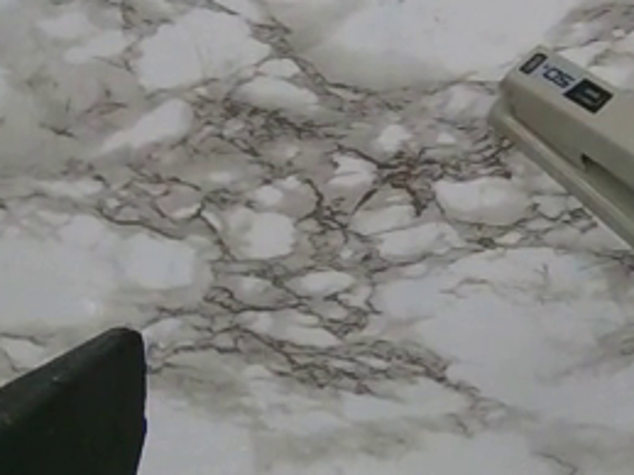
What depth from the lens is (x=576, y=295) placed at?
0.380m

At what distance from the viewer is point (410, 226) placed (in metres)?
0.398

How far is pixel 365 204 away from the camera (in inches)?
15.92

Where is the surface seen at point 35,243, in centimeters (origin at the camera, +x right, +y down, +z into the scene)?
(-11.2, 0.2, 40.9)

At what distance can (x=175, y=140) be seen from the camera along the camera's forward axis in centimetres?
42.3

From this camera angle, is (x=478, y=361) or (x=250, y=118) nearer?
(x=478, y=361)

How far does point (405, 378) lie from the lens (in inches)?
14.68

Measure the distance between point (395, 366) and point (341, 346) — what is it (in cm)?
2.3

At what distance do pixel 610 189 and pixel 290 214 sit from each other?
0.439 feet

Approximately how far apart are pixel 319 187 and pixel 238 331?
0.070 meters

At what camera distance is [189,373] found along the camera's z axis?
1.252ft

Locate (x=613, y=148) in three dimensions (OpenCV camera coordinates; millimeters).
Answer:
(115, -35, 361)

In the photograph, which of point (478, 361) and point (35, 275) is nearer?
point (478, 361)

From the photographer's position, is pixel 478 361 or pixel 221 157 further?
pixel 221 157

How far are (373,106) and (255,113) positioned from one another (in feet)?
0.168

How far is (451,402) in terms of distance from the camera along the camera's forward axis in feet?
1.206

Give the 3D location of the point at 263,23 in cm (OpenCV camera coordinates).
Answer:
(-2.3, -9.8, 44.5)

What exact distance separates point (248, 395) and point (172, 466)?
0.123ft

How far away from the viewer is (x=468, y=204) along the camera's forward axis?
40.0 centimetres

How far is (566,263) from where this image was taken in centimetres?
38.7

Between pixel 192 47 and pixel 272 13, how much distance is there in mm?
40
